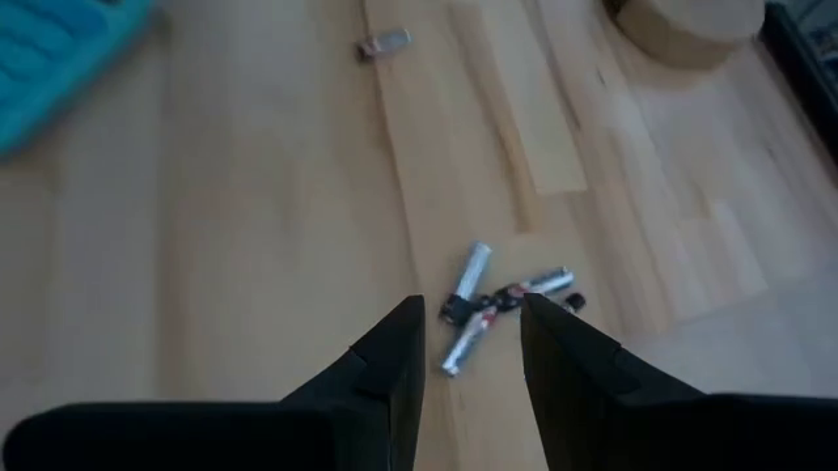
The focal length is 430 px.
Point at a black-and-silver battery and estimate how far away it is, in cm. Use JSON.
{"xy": [458, 308], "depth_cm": 23.8}
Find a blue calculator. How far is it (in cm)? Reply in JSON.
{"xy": [66, 37], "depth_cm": 23.6}
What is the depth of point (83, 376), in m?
0.198
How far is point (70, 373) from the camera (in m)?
0.197
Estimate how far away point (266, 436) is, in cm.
3.6
